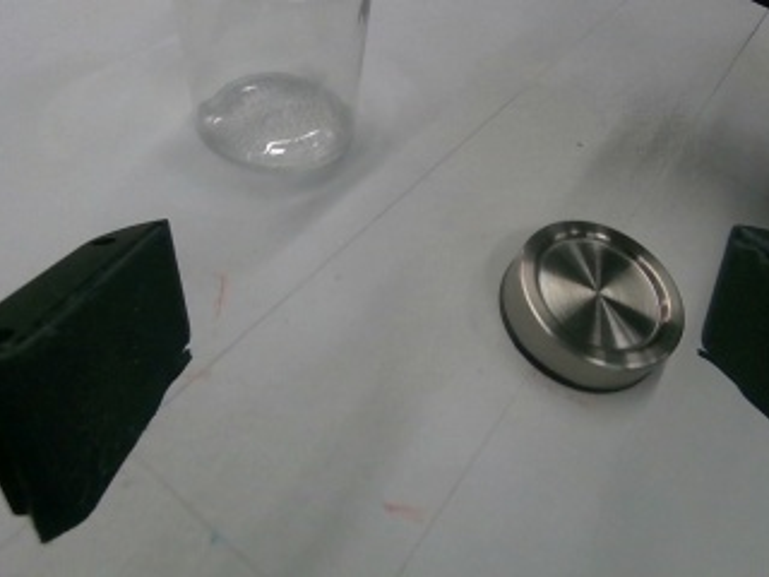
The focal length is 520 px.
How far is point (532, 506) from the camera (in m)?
0.176
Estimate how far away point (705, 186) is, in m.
0.296
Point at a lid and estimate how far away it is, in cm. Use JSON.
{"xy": [592, 299], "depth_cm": 20.8}
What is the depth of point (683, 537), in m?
0.181
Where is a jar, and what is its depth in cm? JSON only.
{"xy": [275, 82], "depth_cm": 21.1}
